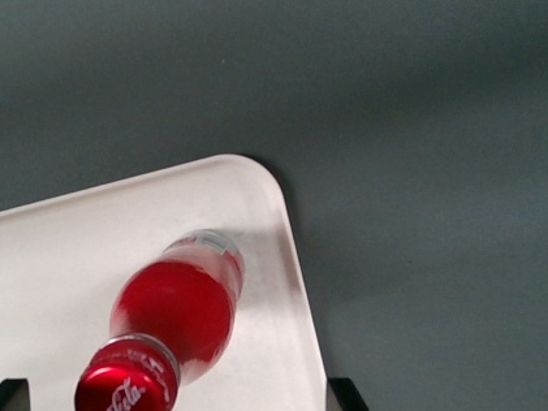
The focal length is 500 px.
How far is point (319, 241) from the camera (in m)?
0.304
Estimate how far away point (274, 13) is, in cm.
29.4
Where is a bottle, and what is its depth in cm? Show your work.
Pixel: (173, 312)
Edge pixels: (112, 313), (212, 363)
Size in the image = √((212 − 112)² + (363 − 313)²) = 112 px
Actual size ≈ 4.2 cm
Distance from the camera = focal length × actual size / size in the image = 500 × 4.2 / 112 = 18.8 cm
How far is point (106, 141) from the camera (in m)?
0.309
